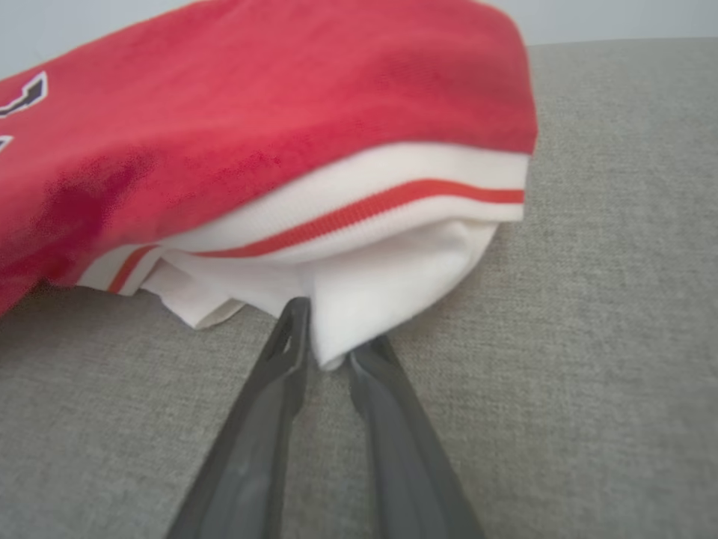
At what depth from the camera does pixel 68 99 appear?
10.9cm

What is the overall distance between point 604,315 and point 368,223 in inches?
2.63

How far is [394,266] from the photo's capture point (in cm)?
8.6

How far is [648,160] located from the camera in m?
0.130

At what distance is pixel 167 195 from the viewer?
7.7 cm

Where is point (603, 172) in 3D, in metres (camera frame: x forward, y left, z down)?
(0.129, -0.083, -0.033)

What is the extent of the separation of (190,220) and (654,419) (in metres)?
0.109

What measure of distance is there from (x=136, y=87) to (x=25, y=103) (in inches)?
1.89

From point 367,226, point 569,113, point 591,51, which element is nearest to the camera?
point 367,226

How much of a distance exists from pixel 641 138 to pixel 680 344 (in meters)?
0.088

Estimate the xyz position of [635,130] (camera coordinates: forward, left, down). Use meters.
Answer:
(0.143, -0.104, -0.052)

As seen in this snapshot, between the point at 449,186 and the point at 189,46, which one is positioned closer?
the point at 449,186

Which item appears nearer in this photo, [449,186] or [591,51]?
[449,186]

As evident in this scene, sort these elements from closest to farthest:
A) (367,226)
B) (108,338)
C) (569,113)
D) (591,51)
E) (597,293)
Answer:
(367,226)
(597,293)
(108,338)
(569,113)
(591,51)

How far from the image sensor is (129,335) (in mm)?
119

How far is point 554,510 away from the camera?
70mm

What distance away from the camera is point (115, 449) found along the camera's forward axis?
0.310 feet

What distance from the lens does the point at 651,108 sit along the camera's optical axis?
15.2cm

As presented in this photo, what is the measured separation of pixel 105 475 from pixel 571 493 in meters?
0.114

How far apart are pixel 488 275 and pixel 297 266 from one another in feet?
0.182

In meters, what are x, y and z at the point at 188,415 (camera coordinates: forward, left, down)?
(0.097, 0.048, 0.041)

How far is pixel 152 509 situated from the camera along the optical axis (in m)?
0.083

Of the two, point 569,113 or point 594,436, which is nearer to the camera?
point 594,436
